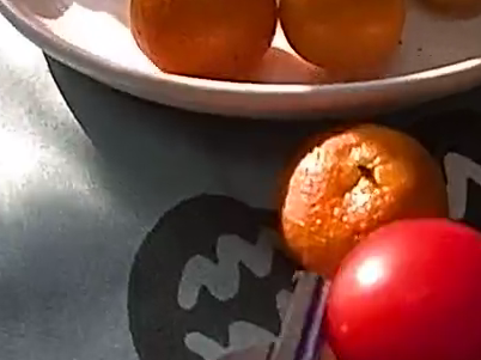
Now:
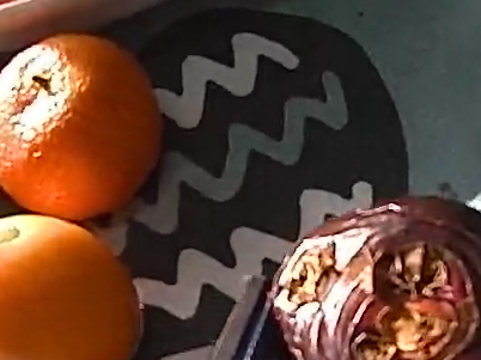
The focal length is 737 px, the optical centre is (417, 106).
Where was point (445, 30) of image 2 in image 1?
out of view
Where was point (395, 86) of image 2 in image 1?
out of view
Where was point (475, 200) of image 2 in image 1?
out of view
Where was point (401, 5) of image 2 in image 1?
out of view
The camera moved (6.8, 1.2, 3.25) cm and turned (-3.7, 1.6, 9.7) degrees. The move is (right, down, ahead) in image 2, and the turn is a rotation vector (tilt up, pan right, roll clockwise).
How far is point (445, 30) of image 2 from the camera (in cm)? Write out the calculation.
Same point in image 1: out of view, so can't triangulate
Estimated depth ≈ 21.0 cm
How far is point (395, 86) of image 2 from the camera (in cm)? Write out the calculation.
Same point in image 1: out of view, so can't triangulate
Estimated depth ≈ 19.7 cm
